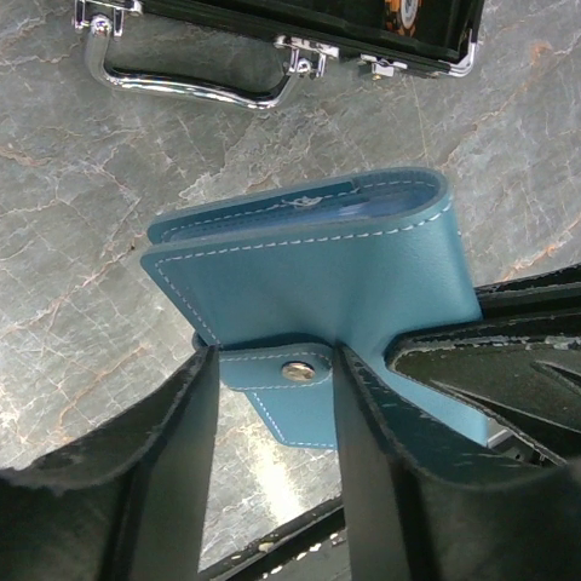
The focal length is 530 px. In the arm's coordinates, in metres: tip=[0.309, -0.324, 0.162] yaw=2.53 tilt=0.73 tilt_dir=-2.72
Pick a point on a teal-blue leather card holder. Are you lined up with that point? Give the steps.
Teal-blue leather card holder: at (300, 269)
Going straight down, the gripper lands at: (275, 357)
Offset right in the image: about -0.003 m
Offset up in the image: about 0.030 m
Image right, in the arm's axes = (cos(yaw), sin(yaw)) = (cos(2.53), sin(2.53)) = (-0.819, 0.574)
Image up, in the arm's axes = (-sin(yaw), cos(yaw)) = (-0.574, -0.819)
Move = offset right * image right + offset up * image up = -0.003 * (-0.819, 0.574) + 0.030 * (-0.574, -0.819) = (-0.015, -0.026) m
Target = tip + move = (0.309, -0.324) + (-0.015, -0.026) = (0.294, -0.350) m
Distance to move = sqrt((-0.015)^2 + (-0.026)^2) = 0.030 m
Lined up (within 0.02 m)? 0.030 >= 0.02, so no
